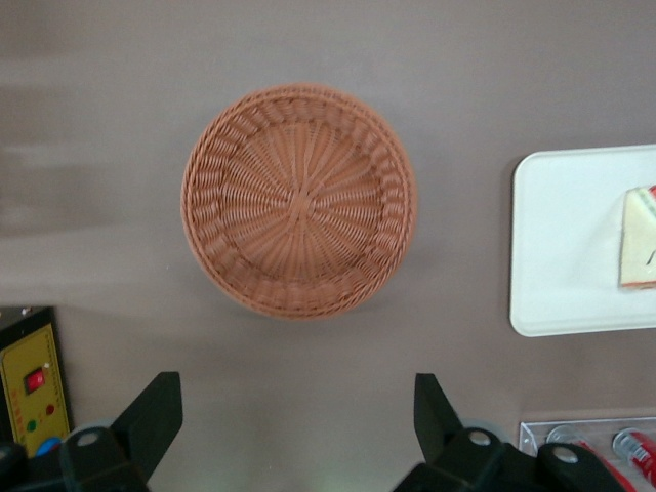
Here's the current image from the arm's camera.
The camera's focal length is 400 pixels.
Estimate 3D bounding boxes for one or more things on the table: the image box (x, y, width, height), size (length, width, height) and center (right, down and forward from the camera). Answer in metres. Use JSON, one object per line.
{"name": "round wicker basket", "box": [181, 84, 236, 235], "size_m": [0.283, 0.281, 0.058], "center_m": [-0.036, -0.052, 0.521]}

